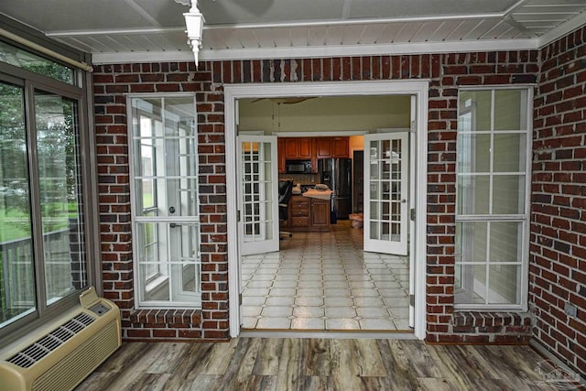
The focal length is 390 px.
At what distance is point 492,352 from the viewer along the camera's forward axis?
2.84m

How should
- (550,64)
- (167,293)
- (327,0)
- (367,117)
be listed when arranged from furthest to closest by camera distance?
(367,117) → (167,293) → (550,64) → (327,0)

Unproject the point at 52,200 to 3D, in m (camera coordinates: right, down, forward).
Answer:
(-1.65, 0.04, 2.66)

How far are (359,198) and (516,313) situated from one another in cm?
652

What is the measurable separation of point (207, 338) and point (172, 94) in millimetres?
1935

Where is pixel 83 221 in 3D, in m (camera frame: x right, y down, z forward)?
(-1.59, 0.20, 2.95)

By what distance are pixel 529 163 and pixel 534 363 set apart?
143 cm

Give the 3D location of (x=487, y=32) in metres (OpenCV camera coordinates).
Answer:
(1.31, -1.10, 2.61)

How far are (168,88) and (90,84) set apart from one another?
59cm

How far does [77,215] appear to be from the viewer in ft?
9.55

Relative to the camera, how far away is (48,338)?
2.32 metres

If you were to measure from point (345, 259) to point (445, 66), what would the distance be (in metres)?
3.49

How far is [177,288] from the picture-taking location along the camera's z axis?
3.21 metres

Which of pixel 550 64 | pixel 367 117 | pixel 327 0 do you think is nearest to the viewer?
pixel 327 0

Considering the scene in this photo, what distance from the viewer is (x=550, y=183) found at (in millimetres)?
2689

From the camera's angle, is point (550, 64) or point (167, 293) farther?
point (167, 293)

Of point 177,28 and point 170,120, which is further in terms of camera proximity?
point 170,120

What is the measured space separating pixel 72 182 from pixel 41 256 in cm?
63

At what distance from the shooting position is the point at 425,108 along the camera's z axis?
2885 millimetres

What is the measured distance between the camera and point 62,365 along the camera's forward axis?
2.31 metres

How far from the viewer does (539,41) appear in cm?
274

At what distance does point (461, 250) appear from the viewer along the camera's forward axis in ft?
9.96

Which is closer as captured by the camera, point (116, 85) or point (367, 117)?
point (116, 85)
